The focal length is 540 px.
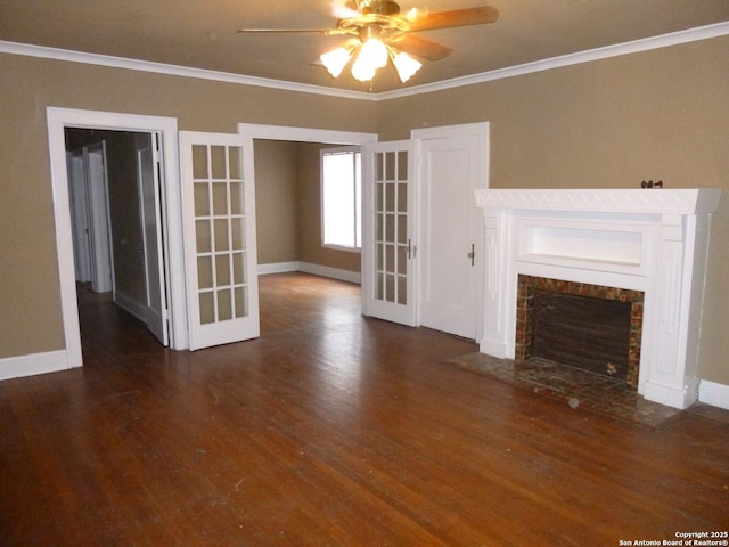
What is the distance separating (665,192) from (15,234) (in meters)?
4.84

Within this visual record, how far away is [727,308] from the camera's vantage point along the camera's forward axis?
3773mm

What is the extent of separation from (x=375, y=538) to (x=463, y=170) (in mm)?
3932

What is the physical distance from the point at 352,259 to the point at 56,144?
5.35 metres

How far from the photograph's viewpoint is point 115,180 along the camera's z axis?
6.89 meters

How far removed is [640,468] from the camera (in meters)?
2.97

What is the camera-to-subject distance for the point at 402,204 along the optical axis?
20.1ft

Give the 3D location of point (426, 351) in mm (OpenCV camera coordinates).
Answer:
(596, 749, 5191)

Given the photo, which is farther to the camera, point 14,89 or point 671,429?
point 14,89

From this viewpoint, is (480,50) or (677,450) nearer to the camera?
(677,450)

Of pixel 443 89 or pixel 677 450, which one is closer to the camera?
pixel 677 450

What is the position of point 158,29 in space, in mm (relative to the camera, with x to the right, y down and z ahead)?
(-1416, -1682, 3725)

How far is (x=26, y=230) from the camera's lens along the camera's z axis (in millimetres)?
4344

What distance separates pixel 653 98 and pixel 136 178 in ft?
16.7

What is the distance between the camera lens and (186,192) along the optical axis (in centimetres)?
496

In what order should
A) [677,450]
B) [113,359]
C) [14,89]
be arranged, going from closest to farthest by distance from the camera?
1. [677,450]
2. [14,89]
3. [113,359]

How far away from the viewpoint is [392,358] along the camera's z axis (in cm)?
498

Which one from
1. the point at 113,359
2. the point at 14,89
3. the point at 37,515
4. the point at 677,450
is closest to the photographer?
the point at 37,515

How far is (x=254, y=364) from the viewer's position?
4.81 metres

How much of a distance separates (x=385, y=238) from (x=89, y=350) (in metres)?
3.34

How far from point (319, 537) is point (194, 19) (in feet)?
10.4

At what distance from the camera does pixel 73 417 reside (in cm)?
368

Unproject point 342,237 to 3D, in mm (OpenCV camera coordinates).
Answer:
(-388, -627, 9453)
